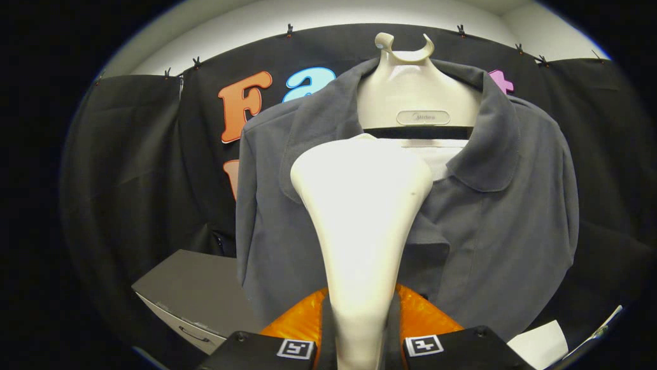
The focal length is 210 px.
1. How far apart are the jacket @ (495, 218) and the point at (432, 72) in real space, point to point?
~0.197 metres
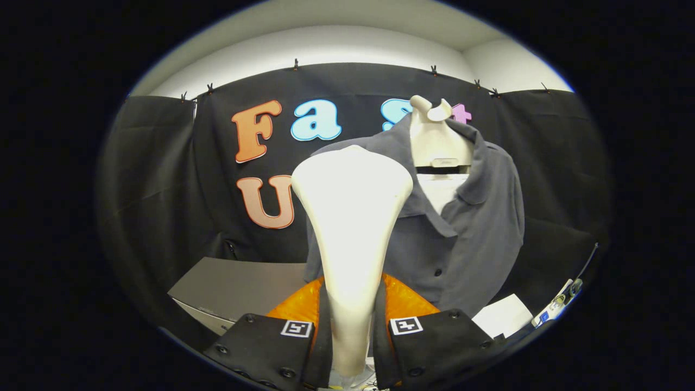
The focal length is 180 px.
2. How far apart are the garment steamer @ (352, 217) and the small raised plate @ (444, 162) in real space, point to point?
~0.222 metres
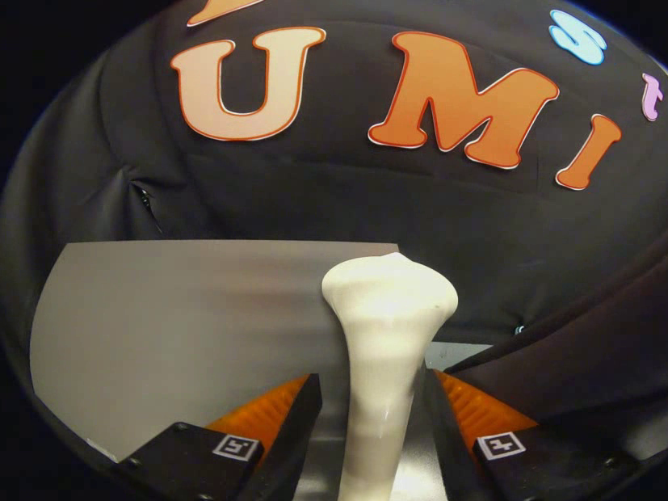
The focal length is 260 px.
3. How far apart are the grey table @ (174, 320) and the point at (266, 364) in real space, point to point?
~0.087 metres
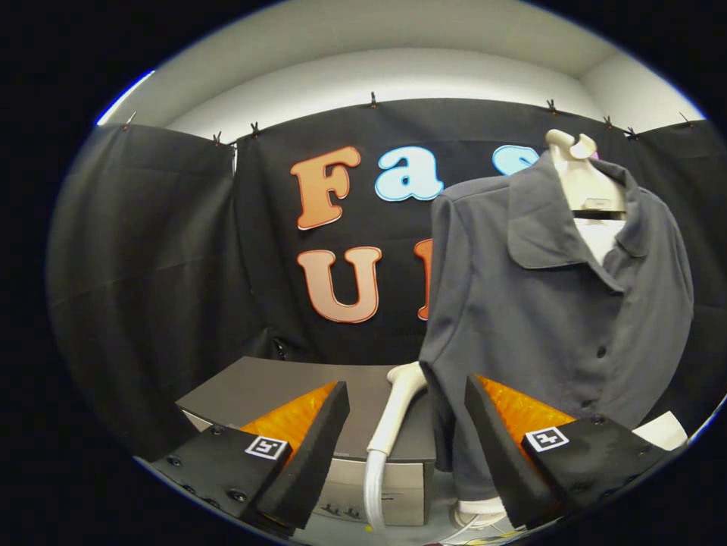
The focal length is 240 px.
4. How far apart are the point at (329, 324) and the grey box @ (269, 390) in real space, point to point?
~0.608 metres
